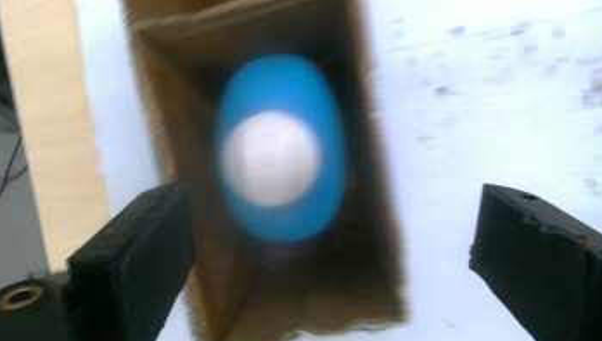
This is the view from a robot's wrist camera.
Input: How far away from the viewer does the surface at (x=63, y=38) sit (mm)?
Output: Approx. 352 mm
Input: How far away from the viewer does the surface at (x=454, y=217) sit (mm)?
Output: Approx. 318 mm
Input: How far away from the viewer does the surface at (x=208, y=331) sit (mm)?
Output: Approx. 172 mm
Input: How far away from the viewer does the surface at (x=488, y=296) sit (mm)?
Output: Approx. 319 mm
